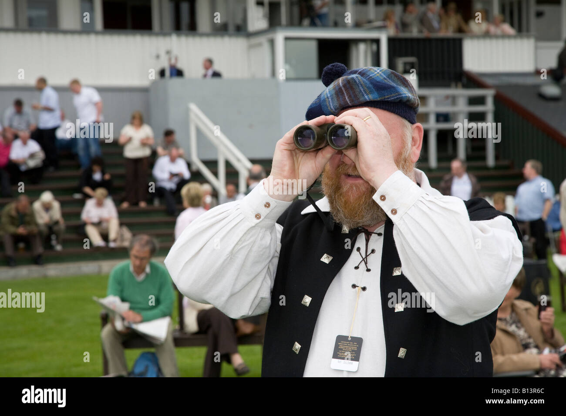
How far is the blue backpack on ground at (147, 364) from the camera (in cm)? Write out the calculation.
Endpoints: (128, 374), (162, 374)
Real size ≈ 28.6 cm
Size in pixels = 162 − 128 = 34 px
Focal length ≈ 720 px
Depth = focal length × real size ÷ size in pixels = 720 × 28.6 ÷ 34 = 605.6 cm
